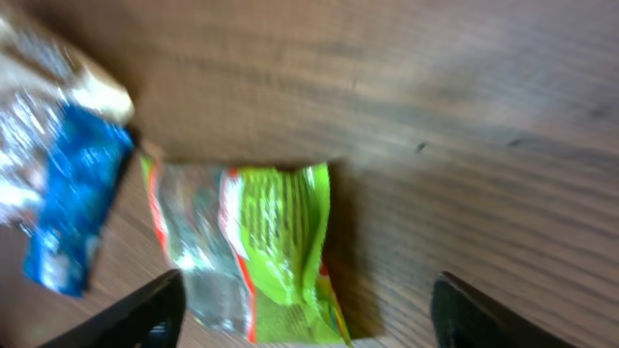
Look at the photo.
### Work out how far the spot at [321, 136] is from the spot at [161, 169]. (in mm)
The distance separating the spot at [321, 136] and the spot at [161, 169] is roughly 118 millimetres.

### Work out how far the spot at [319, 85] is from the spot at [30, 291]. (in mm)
The distance separating the spot at [319, 85] and the spot at [30, 291] is roughly 414 millimetres.

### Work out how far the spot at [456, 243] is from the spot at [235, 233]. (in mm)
The distance separating the spot at [456, 243] and the spot at [235, 233] is roughly 128 millimetres.

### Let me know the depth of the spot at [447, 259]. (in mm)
Measured from the camera, the spot at [447, 259] is 182 millimetres away.

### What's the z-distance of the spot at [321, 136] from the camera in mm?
The image puts the spot at [321, 136] at a depth of 199 millimetres.

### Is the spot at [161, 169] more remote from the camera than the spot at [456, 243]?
yes

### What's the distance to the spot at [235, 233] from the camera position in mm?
The camera sees the spot at [235, 233] at a depth of 185 millimetres.

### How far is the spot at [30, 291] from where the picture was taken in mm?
The camera's distance to the spot at [30, 291] comes out to 360 millimetres.

